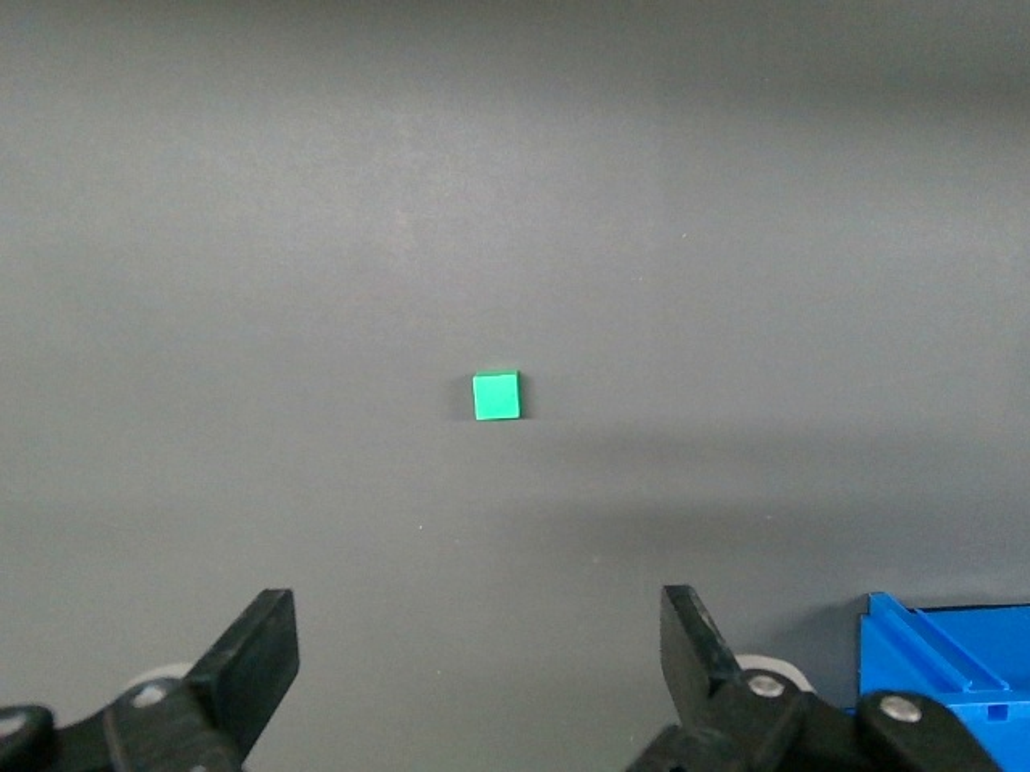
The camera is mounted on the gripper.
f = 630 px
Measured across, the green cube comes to 3.8 cm.
